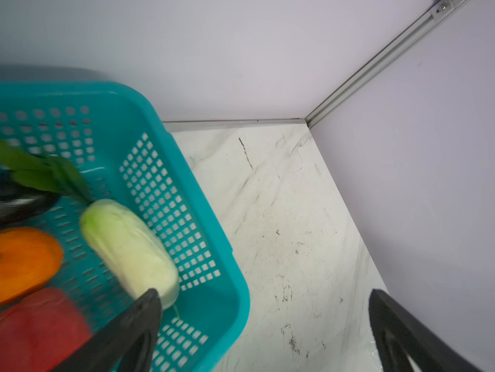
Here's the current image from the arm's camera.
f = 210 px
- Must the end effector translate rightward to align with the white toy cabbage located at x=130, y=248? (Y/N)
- N
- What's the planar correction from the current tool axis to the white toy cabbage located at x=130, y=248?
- left 5.5 inches, down 2.6 inches
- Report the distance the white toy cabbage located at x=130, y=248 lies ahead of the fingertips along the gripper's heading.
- approx. 4.1 inches
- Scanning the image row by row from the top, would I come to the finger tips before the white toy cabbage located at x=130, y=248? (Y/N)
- N
